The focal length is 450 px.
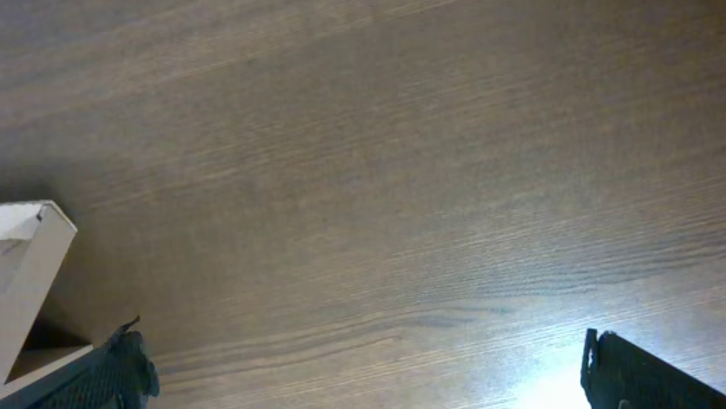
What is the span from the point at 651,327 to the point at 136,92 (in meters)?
0.50

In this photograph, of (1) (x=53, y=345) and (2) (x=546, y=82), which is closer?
(2) (x=546, y=82)

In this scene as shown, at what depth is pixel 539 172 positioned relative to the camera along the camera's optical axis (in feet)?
1.28

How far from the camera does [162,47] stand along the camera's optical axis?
0.41 m

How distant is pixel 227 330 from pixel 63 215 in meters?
0.18

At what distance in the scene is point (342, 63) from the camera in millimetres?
400

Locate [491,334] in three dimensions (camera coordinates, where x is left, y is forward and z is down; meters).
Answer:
(-0.112, 0.393, 0.113)

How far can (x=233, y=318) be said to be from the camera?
0.41 meters

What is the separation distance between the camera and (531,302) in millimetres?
391

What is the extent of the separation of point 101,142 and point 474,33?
352 millimetres

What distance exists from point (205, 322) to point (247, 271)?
6.0cm

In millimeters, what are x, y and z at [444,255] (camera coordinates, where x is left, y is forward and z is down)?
(-71, 395, 45)

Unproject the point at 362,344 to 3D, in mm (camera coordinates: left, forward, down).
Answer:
(0, 399, 123)

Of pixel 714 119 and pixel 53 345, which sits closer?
pixel 714 119

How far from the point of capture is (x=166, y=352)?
1.344ft

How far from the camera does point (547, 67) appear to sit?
38.9cm

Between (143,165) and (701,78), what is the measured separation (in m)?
0.50

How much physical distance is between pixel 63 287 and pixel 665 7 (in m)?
0.60

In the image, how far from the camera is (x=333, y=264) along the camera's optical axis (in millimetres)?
400

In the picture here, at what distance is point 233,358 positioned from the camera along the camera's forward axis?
1.332 feet
